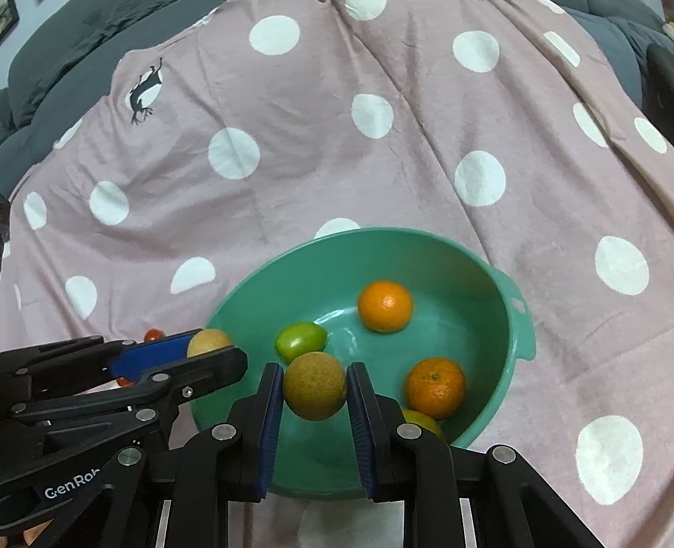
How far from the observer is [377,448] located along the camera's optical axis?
2.81 inches

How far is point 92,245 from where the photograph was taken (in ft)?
1.28

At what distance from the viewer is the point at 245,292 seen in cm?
24.7

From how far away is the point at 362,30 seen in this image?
0.36m

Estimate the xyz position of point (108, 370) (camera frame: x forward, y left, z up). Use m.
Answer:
(0.123, 0.114, -0.047)

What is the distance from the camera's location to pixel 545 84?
0.28 meters

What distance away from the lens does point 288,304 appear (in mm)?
273

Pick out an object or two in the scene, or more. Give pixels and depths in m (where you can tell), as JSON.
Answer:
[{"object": "green bowl", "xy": [512, 308], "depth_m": 0.156}, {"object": "brown round fruit", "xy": [314, 386], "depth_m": 0.102}, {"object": "grey sofa", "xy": [111, 14]}]

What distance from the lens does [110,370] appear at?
0.401ft

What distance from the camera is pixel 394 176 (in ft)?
1.33

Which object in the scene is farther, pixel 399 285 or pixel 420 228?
pixel 420 228

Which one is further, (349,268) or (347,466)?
(349,268)

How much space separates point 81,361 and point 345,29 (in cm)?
50.6

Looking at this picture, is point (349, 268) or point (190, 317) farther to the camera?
point (190, 317)

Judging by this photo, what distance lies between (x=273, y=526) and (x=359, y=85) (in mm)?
497

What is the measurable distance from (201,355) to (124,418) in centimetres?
5.7

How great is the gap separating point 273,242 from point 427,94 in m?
0.29

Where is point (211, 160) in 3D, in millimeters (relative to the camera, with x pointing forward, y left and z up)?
(372, 161, 150)
